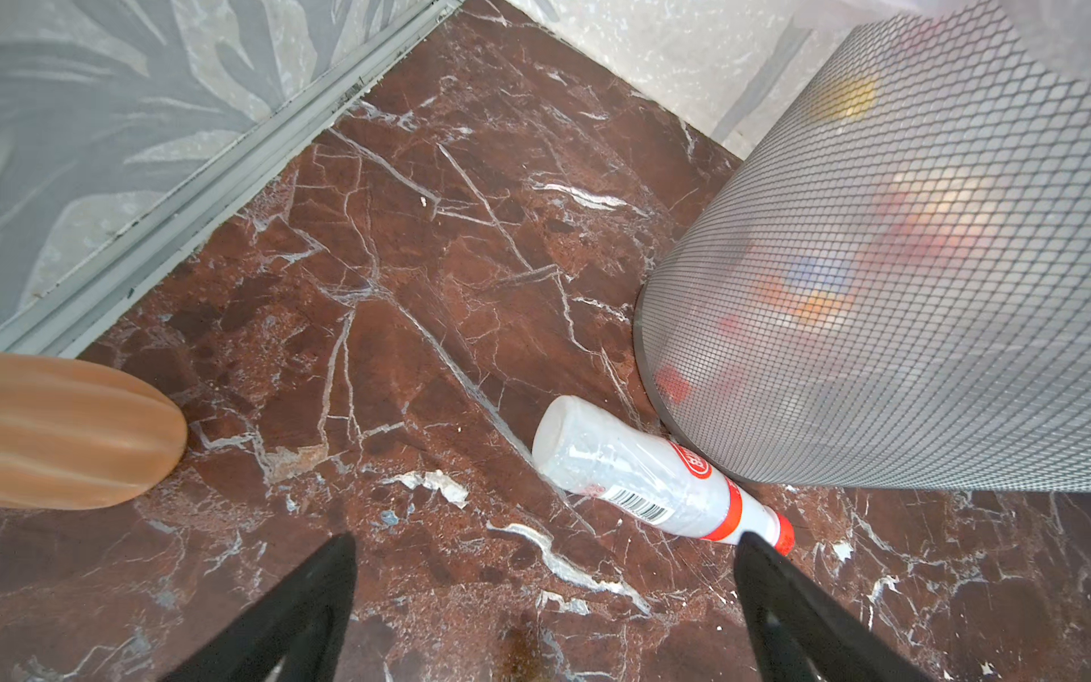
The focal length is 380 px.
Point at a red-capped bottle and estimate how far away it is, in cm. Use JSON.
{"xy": [643, 473], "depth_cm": 23.9}
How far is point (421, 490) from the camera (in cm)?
24.8
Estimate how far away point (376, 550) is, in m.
0.230
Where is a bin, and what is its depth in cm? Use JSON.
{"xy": [885, 265], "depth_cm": 15.2}
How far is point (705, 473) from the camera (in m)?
0.255
